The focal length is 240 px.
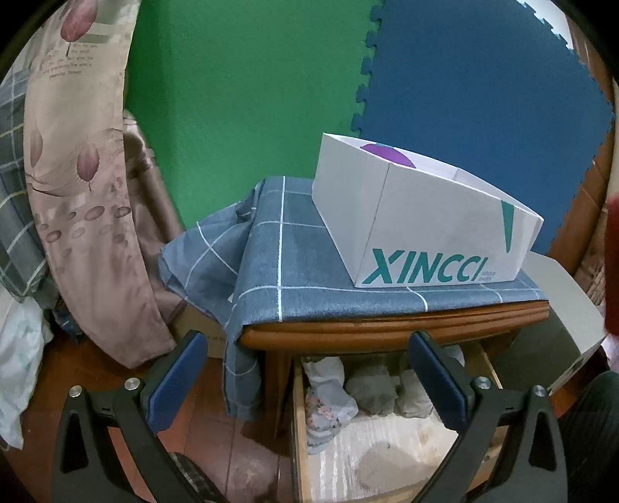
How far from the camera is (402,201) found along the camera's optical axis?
167 millimetres

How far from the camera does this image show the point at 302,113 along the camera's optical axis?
0.471 metres

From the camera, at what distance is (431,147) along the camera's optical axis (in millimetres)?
495

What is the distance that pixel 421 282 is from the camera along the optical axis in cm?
22.3

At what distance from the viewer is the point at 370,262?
0.649 ft

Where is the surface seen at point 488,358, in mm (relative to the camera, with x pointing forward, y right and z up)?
(343, 360, -190)

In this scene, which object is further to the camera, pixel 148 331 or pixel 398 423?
pixel 148 331

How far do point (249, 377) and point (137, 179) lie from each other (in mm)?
579

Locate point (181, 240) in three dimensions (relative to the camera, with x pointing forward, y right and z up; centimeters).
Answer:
(47.5, -28.0, 4.9)

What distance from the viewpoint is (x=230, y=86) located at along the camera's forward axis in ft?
1.395

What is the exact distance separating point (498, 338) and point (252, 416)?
466mm

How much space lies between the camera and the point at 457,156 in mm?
498

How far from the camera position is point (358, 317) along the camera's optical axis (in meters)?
0.181

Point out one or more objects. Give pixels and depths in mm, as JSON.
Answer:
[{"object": "white XINCCI box", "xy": [418, 224], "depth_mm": 182}, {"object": "wooden nightstand", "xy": [387, 329], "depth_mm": 186}, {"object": "blue checked cloth", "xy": [282, 252], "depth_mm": 243}, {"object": "open drawer", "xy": [298, 425], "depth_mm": 233}]

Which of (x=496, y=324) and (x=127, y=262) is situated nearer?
(x=496, y=324)

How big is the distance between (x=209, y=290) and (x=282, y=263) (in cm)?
31.3

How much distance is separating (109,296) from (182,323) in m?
0.199

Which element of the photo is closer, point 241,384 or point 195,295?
point 241,384
